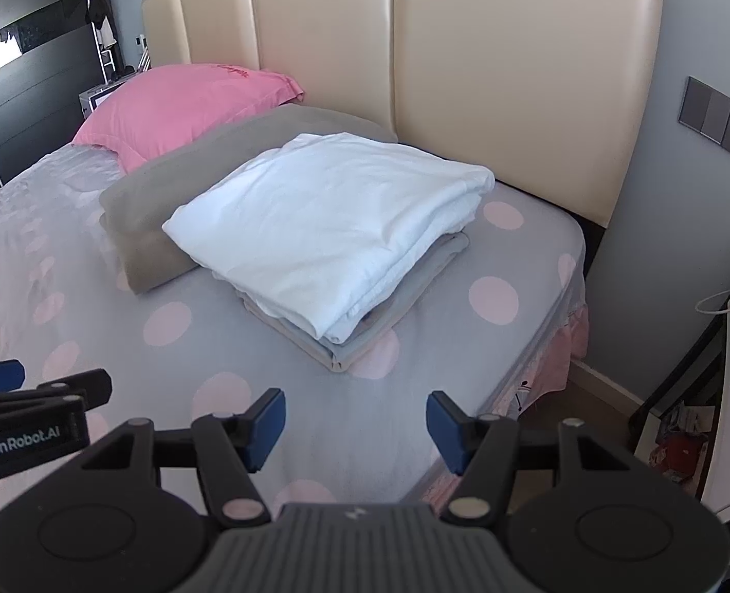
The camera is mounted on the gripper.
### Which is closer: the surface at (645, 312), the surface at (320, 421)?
surface at (320, 421)

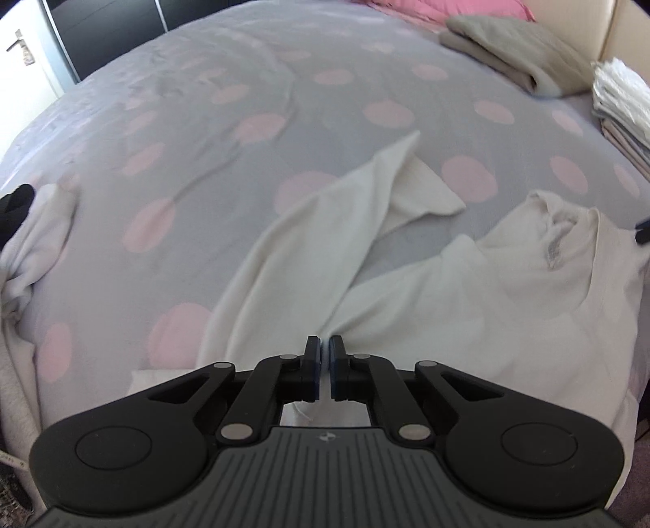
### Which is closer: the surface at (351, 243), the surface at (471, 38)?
surface at (351, 243)

